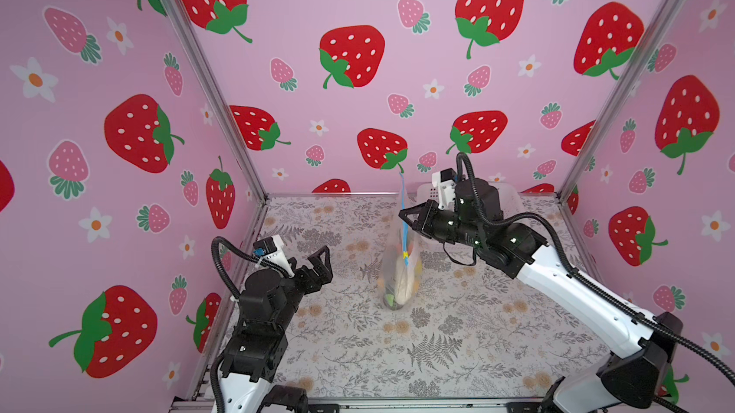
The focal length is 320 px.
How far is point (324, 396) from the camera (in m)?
0.797
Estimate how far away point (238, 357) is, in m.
0.500
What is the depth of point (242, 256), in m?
0.574
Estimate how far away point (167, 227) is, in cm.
76.4
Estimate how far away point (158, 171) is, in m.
0.738
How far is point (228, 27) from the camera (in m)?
0.824
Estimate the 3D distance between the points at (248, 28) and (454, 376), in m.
1.058
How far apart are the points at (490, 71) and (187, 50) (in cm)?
82.4
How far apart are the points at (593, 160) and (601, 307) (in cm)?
84.3
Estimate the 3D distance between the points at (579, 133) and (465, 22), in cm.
55.3
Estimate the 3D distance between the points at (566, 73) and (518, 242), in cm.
69.1
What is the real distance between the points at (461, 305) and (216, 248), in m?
0.696
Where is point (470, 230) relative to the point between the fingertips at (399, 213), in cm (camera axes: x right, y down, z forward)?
12.5, 3.4, -13.1
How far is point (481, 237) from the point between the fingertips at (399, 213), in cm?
21.4
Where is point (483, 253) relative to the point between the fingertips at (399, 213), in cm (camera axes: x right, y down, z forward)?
14.1, 7.4, -15.7
